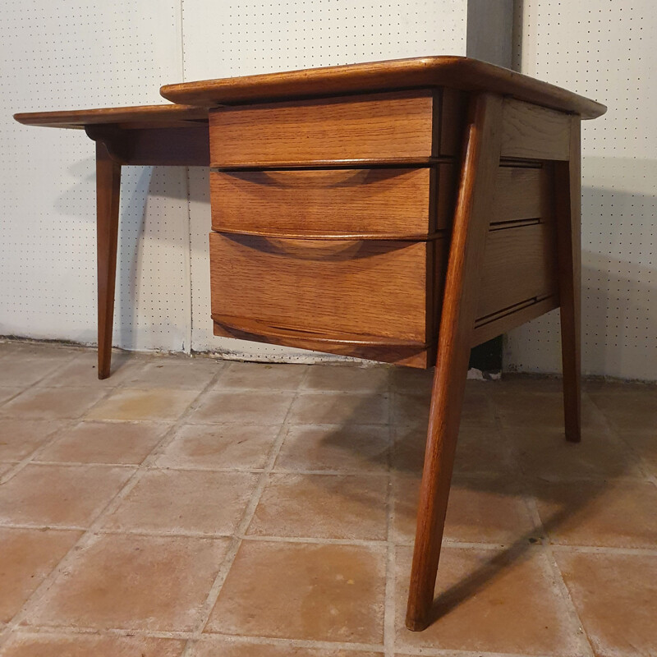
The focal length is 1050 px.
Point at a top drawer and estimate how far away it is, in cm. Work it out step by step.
Position in the image: (328, 130)
Opposite edges: (211, 139), (439, 122)
Size in pixels = √((439 − 211)² + (139 − 122)²) = 229 px
True size ≈ 34.3 cm
Depth = focal length × true size / size in pixels = 1050 × 34.3 / 229 = 157.3 cm
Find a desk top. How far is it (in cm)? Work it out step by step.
Position in the image: (380, 82)
Opposite edges: (160, 92), (604, 105)
Size in pixels = √((604 − 160)² + (105 − 92)²) = 444 px
True size ≈ 64.0 cm
Depth = focal length × true size / size in pixels = 1050 × 64.0 / 444 = 151.4 cm
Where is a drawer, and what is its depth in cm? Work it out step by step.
Position in the image: (333, 201)
Opposite edges: (212, 203), (452, 201)
Size in pixels = √((452 − 212)² + (203 − 201)²) = 240 px
True size ≈ 36.3 cm
Depth = focal length × true size / size in pixels = 1050 × 36.3 / 240 = 158.8 cm
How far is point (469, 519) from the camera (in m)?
1.825
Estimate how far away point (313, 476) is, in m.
2.005
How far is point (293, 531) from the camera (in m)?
1.781
